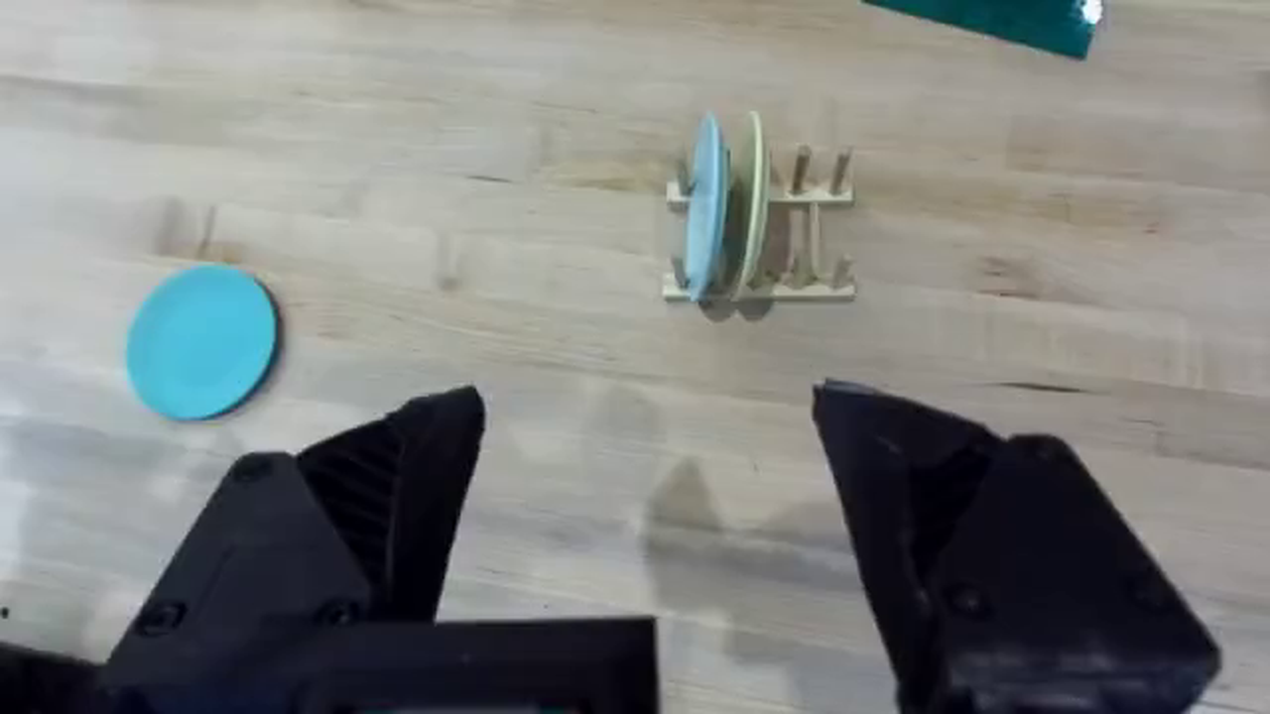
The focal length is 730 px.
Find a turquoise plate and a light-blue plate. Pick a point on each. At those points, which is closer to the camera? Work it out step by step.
Turquoise plate: at (201, 344), depth ≈ 52.9 cm
Light-blue plate: at (709, 199), depth ≈ 41.4 cm
Compare the depths: 41.4 < 52.9
Closer: light-blue plate
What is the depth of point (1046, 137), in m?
0.499
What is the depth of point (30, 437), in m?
0.534
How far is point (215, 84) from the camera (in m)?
0.586
